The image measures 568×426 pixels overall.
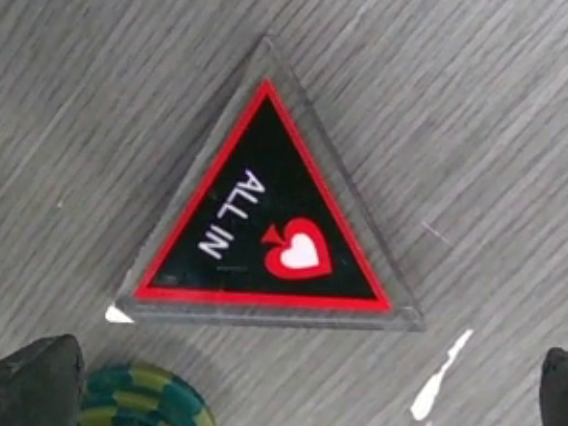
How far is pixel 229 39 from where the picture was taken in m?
0.171

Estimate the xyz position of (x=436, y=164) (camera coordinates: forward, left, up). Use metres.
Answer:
(0.177, -0.033, 0.010)

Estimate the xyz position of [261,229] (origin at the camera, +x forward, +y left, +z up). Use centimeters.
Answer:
(17.6, 0.4, -0.4)

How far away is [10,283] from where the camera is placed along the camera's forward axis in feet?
0.625

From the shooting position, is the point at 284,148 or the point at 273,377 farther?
the point at 273,377

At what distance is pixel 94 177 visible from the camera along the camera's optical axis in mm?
181

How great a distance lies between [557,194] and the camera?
0.582ft

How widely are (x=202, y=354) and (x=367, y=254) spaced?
0.156ft

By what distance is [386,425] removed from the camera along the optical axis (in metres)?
0.198

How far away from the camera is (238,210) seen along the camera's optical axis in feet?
0.573

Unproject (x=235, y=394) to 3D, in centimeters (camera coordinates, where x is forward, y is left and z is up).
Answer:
(19.7, 1.2, -4.4)

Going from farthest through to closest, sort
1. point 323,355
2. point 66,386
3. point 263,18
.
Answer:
1. point 323,355
2. point 263,18
3. point 66,386

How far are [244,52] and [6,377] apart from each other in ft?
0.265

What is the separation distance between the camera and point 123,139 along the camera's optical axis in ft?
0.585

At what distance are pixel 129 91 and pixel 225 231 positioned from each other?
3.5cm

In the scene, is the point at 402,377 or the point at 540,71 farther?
the point at 402,377

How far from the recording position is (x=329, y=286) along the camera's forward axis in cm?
17.9

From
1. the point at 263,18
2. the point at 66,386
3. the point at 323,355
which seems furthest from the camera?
the point at 323,355

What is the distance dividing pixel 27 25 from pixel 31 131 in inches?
0.85

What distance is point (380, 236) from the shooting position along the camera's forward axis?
180 mm

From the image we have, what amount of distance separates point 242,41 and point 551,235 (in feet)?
0.257

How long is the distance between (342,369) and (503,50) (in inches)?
3.15

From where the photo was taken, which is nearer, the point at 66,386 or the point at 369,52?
the point at 66,386
